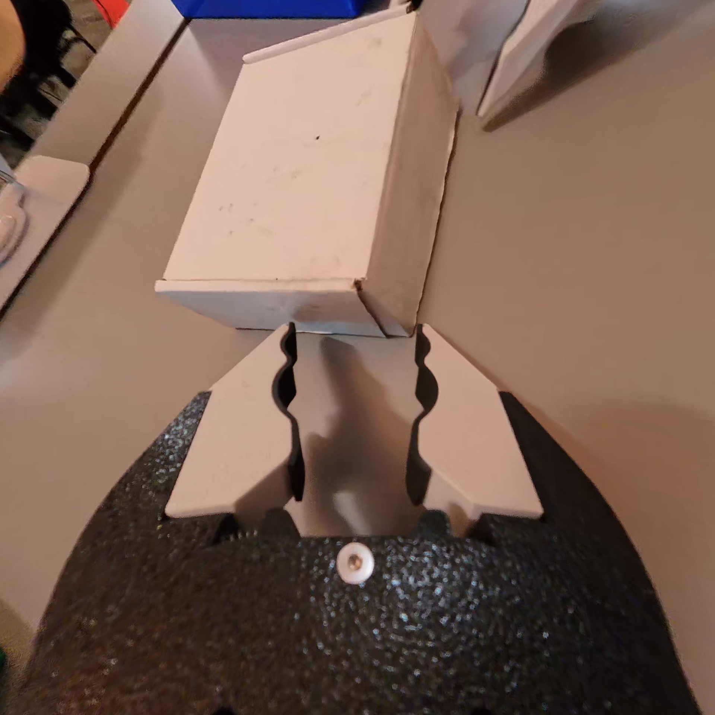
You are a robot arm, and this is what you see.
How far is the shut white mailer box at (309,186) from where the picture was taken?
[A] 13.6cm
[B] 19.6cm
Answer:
A
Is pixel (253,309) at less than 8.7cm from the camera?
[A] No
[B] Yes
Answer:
A
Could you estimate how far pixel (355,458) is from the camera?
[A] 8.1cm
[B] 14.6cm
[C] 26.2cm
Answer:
B
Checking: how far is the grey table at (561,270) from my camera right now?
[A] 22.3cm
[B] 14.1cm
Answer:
B
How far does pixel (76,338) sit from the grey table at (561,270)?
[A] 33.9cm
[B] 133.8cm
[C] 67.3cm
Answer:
A
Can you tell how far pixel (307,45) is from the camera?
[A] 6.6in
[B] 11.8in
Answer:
A
